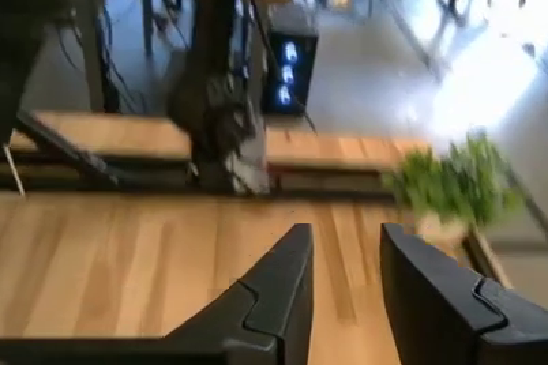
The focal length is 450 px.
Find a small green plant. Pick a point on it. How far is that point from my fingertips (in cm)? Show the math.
Where the fingertips would meet: pixel (357, 246), depth: about 10.9 cm
Small green plant: pixel (454, 185), depth: about 55.1 cm
Ahead = object depth - fingertip depth = 55.1 - 10.9 = 44.2 cm
Right of the fingertips: about 16.4 cm
Down from the fingertips: about 0.0 cm
Total distance = sqrt(ahead^2 + right^2 + down^2) = sqrt(44.2^2 + 16.4^2 + 0.0^2) = 47.1 cm
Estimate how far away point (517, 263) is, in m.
1.847
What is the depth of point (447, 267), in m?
0.080
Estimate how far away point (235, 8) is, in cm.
49.9
